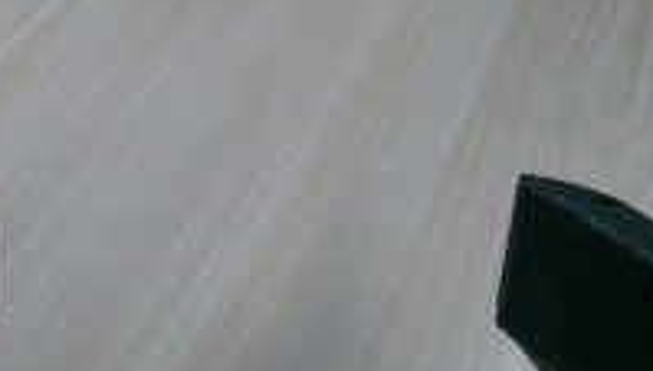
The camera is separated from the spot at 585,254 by 3.5 inches.
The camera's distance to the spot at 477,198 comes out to 7.5 inches.
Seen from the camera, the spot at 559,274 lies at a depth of 3.6 inches.
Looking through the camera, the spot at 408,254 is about 7.0 inches away.
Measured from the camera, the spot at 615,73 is 8.9 inches away.
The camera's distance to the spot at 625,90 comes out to 8.8 inches.
